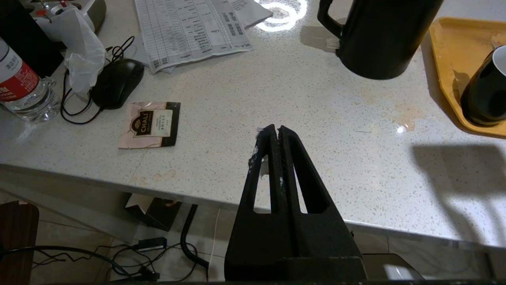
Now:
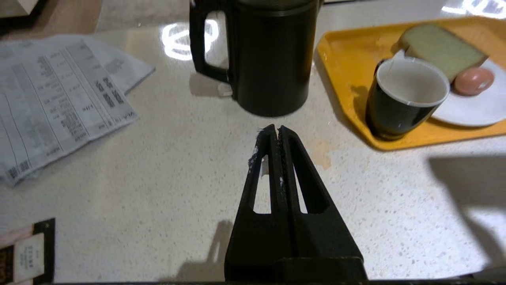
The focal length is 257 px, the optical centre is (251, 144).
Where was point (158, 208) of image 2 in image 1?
[258, 119]
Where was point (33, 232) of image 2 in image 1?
[166, 108]
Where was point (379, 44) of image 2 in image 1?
[495, 40]
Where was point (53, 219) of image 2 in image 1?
[179, 103]
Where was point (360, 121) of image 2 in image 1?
[455, 99]
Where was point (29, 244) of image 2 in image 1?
[163, 114]
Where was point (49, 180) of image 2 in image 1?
[179, 76]
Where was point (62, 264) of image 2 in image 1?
[182, 135]
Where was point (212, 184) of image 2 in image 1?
[305, 114]
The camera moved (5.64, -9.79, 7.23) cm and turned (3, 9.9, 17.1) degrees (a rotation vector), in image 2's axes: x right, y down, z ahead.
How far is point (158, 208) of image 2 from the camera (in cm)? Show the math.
Same point in image 1: (258, 119)
Lens distortion: small
With the camera's turn undone = (258, 119) rotated by (-3, -9.9, -17.1) degrees = (208, 138)
Parallax in y = 138 - 208 = -70 px
Pixels from centre = 138 - 144 = -6 px
Depth = (focal length * move down - pixels from centre * move ahead) / parallax = (257 * (-9.79) - (-6) * 7.23) / (-70) = (-2516.03 - (-43.38)) / (-70) = -2472.65 / (-70) = 35.3 cm
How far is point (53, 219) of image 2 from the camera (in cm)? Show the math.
Same point in image 1: (179, 103)
Lens distortion: small
With the camera's turn undone = (179, 103) rotated by (-3, -9.9, -17.1) degrees = (122, 145)
Parallax in y = 145 - 219 = -74 px
Pixels from centre = 145 - 144 = 1 px
Depth = (focal length * move down - pixels from centre * move ahead) / parallax = (257 * (-9.79) - 1 * 7.23) / (-74) = (-2516.03 - 7.23) / (-74) = -2523.26 / (-74) = 34.1 cm
